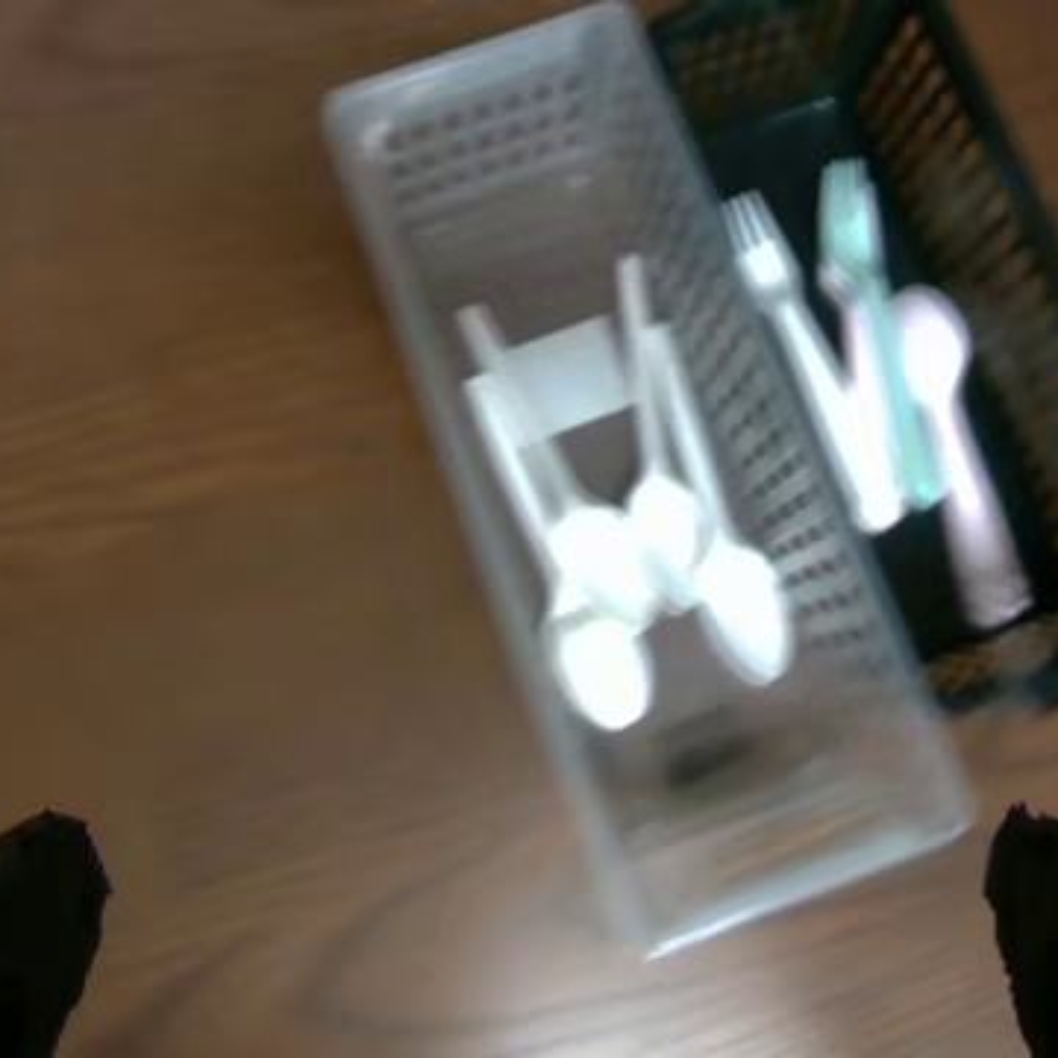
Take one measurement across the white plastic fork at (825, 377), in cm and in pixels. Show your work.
True size ≈ 16.9 cm
Edges: (742, 195), (892, 524)
Size in pixels = sqrt((892 - 742)^2 + (524 - 195)^2) = 362 px
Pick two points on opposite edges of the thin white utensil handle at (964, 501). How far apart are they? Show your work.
True size ≈ 9.9 cm
Edges: (934, 410), (1004, 622)
Size in pixels = sqrt((1004 - 934)^2 + (622 - 410)^2) = 223 px
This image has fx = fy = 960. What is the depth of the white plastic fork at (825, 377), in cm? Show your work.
Distance from the camera = focal length * true size / size in pixels = 960 * 16.9 / 362 = 44.8 cm
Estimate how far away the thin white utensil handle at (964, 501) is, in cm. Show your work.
Distance from the camera = focal length * true size / size in pixels = 960 * 9.9 / 223 = 42.6 cm
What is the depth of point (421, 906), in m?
0.402
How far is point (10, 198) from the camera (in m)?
0.451
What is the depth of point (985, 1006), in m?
0.398
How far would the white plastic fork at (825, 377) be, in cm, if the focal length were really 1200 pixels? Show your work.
Distance from the camera = focal length * true size / size in pixels = 1200 * 16.9 / 362 = 56.0 cm
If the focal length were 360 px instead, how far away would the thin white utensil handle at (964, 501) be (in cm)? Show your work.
Distance from the camera = focal length * true size / size in pixels = 360 * 9.9 / 223 = 16.0 cm
